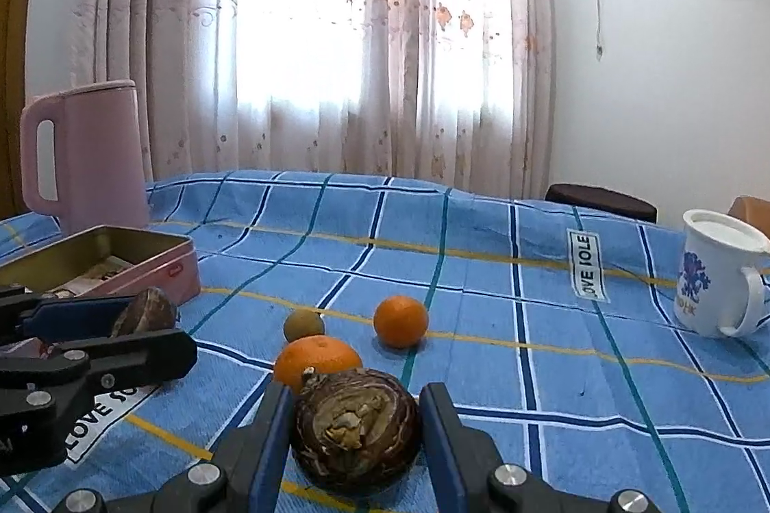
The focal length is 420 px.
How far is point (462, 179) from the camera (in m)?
1.919
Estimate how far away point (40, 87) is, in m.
0.821
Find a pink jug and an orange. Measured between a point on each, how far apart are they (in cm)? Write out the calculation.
Pink jug: pixel (98, 148), depth ≈ 46.1 cm
Orange: pixel (399, 316), depth ≈ 27.1 cm
Difference across the image ≈ 41.6 cm
Depth difference = 46.1 - 27.1 = 19.0 cm
Distance = sqrt(difference across the image^2 + depth difference^2) = sqrt(41.6^2 + 19.0^2) = 45.7 cm
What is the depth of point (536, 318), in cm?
31.4
